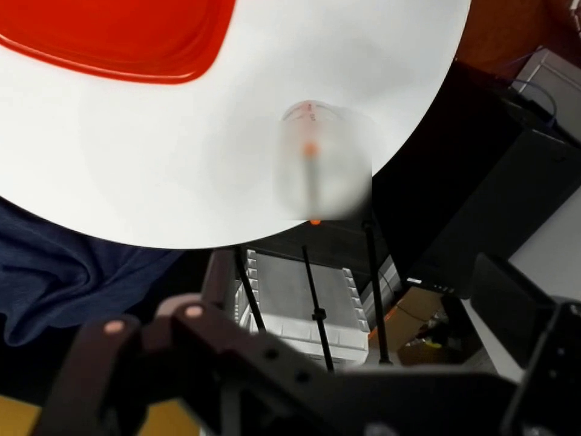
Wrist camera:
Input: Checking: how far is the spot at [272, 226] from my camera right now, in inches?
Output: around 23.6 inches
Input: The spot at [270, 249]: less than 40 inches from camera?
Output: no
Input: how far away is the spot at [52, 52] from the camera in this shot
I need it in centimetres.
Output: around 41.9 centimetres
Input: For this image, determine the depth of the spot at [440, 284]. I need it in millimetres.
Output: around 1118 millimetres
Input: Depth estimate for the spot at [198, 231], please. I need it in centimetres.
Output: around 59.2 centimetres
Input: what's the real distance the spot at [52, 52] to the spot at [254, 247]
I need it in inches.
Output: around 49.9 inches
